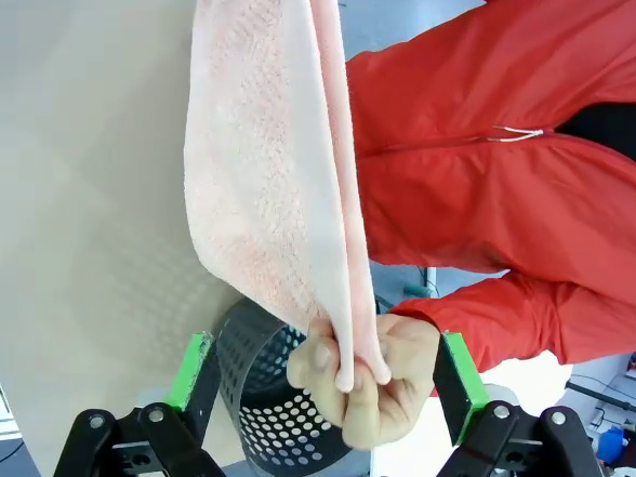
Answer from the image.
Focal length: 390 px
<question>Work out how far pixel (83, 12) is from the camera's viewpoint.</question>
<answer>Around 0.425 m</answer>
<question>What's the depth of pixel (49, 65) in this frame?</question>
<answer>Around 0.415 m</answer>
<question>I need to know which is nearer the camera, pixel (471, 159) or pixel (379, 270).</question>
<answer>Pixel (471, 159)</answer>
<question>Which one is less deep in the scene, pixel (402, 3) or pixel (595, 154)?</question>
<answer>Pixel (595, 154)</answer>
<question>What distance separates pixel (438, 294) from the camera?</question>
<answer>Around 2.099 m</answer>
